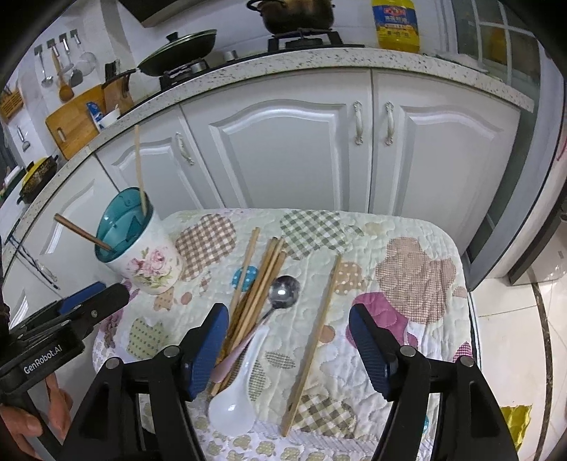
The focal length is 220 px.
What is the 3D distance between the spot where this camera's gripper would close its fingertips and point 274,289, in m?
0.14

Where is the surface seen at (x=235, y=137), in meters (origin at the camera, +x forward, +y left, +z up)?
(0.473, 0.123, 0.278)

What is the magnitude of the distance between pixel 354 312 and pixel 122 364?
0.11m

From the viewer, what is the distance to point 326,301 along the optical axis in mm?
257

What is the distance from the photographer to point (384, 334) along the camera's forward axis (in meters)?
0.08

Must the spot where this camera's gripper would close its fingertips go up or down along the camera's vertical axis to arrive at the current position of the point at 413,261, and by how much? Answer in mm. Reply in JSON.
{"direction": "up", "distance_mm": 23}

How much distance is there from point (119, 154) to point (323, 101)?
2.118ft

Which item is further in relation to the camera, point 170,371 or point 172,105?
point 172,105

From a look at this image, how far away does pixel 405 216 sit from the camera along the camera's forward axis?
0.59 metres

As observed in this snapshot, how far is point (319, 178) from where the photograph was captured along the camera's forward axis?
544mm

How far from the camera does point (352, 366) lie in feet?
0.67

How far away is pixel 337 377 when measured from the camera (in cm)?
19.9

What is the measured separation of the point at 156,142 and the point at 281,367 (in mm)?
631

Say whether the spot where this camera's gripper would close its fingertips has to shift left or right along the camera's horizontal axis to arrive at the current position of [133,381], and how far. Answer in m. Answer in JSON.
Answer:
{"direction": "left", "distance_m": 0.059}

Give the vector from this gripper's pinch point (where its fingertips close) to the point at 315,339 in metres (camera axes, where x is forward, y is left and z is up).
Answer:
(0.101, -0.032, -0.062)

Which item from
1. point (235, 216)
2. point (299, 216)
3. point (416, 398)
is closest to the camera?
point (416, 398)

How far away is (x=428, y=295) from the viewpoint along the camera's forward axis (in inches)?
8.97

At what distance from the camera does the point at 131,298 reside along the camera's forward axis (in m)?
0.32

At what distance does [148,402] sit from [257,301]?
0.21m

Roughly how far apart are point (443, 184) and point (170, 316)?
0.69 m

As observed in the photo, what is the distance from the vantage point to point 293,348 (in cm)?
22.8

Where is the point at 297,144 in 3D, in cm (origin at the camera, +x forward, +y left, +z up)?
(47.2, -2.7, 25.2)

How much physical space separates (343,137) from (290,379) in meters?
0.48

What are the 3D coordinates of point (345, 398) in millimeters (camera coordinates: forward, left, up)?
(182, -61, -150)

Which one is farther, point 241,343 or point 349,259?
point 349,259

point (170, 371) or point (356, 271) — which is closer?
point (170, 371)

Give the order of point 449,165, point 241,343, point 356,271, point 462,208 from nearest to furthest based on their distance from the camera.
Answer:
point 241,343 → point 356,271 → point 449,165 → point 462,208
